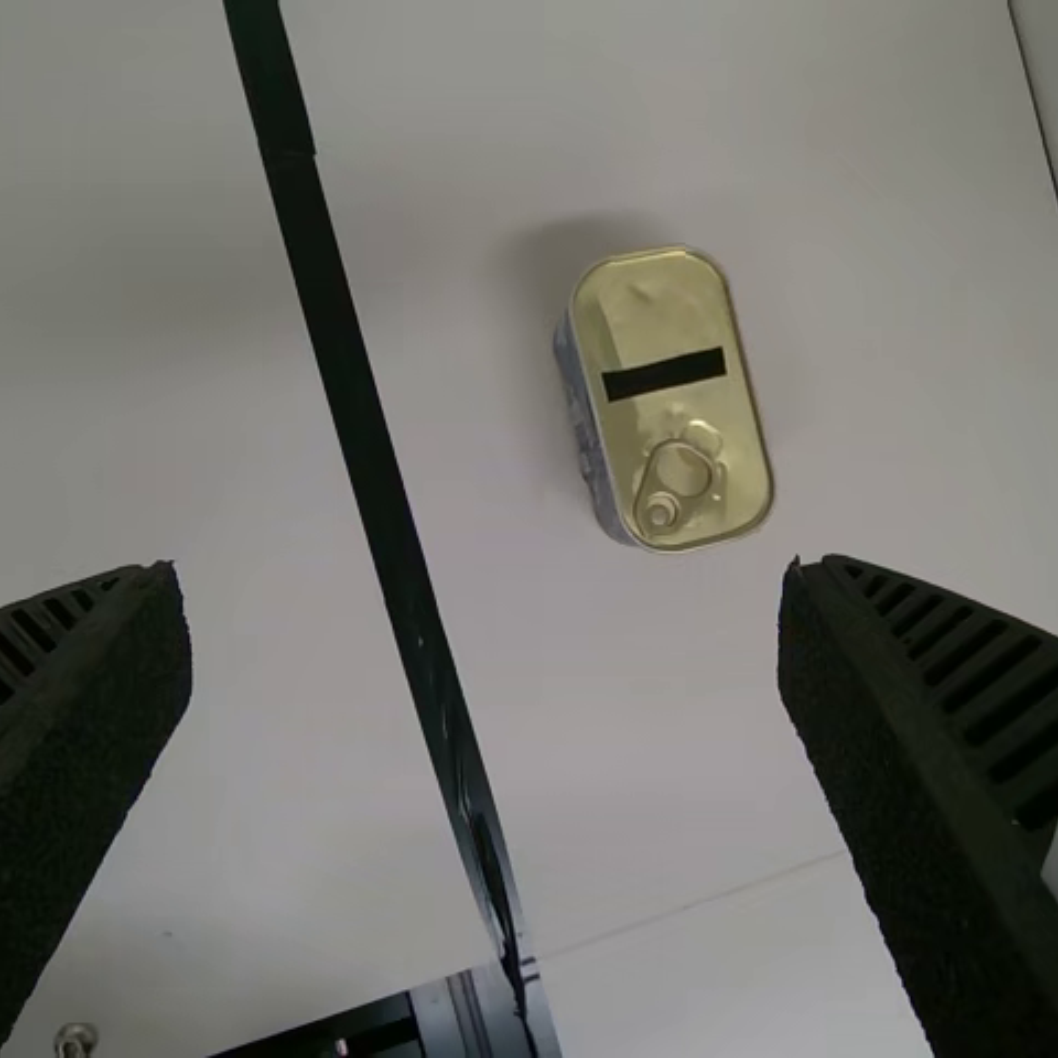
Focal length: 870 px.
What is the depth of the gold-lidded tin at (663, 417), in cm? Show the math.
True size ≈ 10.0 cm
Endpoints: (625, 255), (694, 546)
Apparent size = √((694 − 625)² + (546 − 255)²) = 299 px
Depth = focal length × true size / apparent size = 870 × 10.0 / 299 = 29.1 cm
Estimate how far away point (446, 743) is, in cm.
32.0
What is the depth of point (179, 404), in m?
0.307
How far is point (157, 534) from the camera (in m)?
0.305
